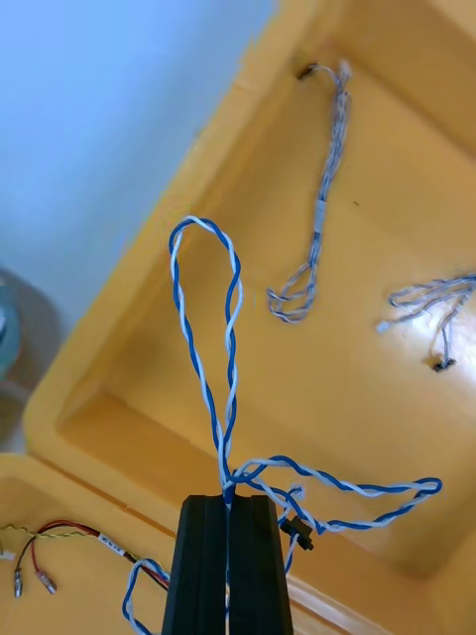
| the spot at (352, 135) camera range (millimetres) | 244 |
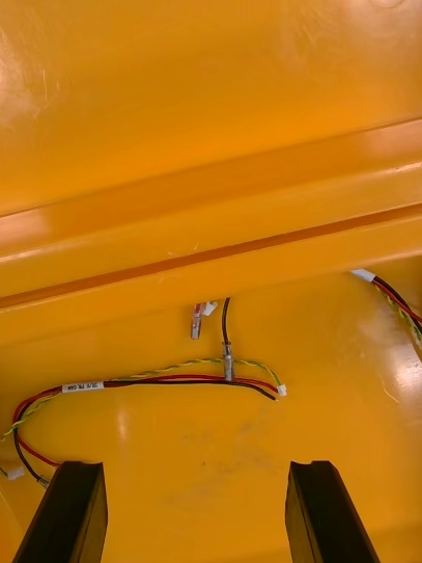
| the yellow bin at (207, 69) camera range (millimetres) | 174 |
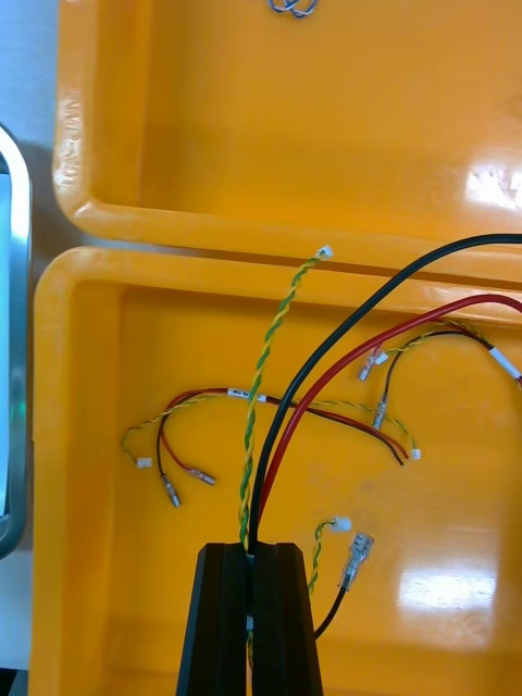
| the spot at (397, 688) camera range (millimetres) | 297 |
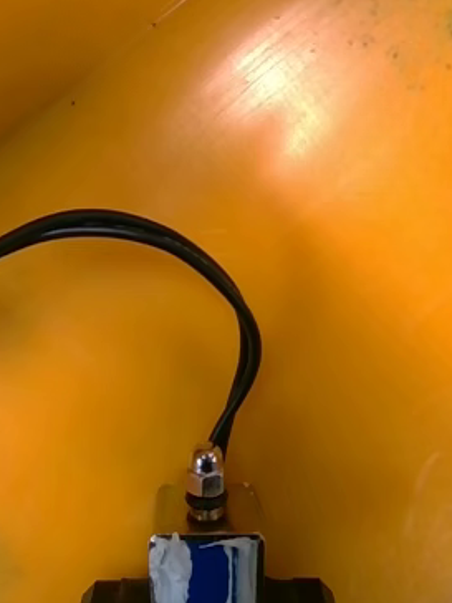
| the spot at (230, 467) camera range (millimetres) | 104 |
